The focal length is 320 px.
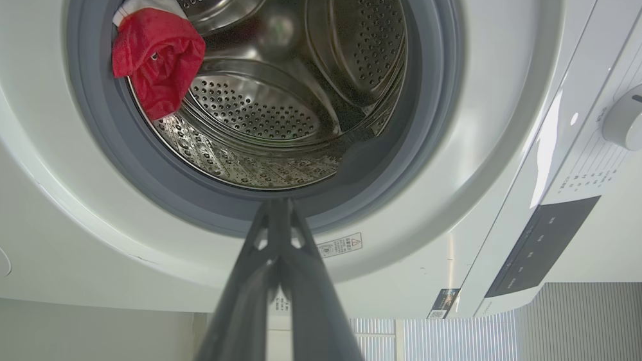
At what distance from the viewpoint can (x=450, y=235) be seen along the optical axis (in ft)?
1.175

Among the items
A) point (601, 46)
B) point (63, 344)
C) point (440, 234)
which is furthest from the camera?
point (63, 344)

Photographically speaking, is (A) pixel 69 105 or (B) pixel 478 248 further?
(B) pixel 478 248

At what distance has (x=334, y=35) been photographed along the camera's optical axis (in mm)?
667

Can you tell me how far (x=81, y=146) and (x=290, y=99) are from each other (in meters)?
0.499

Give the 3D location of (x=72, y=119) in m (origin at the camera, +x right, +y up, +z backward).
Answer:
(-0.246, 0.061, -0.287)

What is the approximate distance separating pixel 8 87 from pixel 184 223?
0.218 metres

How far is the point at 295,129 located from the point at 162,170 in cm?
45.8

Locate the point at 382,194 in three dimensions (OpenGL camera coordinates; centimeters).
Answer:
(6.4, -1.5, -34.6)

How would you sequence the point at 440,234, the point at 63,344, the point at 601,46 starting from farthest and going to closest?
the point at 63,344 → the point at 440,234 → the point at 601,46

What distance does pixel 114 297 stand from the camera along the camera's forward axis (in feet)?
1.312

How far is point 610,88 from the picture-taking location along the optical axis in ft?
0.945

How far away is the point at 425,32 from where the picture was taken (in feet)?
0.866

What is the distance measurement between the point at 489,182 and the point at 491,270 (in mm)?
132

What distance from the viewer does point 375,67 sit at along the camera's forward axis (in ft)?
2.230

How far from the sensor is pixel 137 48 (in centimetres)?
31.1

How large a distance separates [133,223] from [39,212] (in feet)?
0.334

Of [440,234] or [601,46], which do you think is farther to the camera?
[440,234]

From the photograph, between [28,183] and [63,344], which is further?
[63,344]

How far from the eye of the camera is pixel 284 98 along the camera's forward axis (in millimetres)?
742

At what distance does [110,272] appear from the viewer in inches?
14.58

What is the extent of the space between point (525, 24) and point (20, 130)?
1.538 feet

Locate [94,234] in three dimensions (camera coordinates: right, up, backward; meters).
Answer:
(-0.263, -0.063, -0.338)
